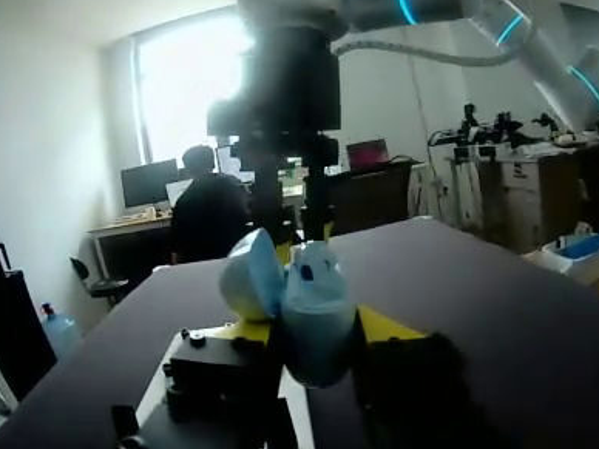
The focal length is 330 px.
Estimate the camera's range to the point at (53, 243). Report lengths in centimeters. Its depth is about 173.4 cm.
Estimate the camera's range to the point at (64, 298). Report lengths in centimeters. Its depth is about 175.8 cm.
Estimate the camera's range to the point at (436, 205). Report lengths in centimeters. Its depth is about 274.0 cm.
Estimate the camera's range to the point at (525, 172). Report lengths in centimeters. Its depth is about 145.0 cm.
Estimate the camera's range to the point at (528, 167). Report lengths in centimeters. Its depth is about 140.8 cm.
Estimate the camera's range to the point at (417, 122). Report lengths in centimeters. Its depth is about 281.8 cm.
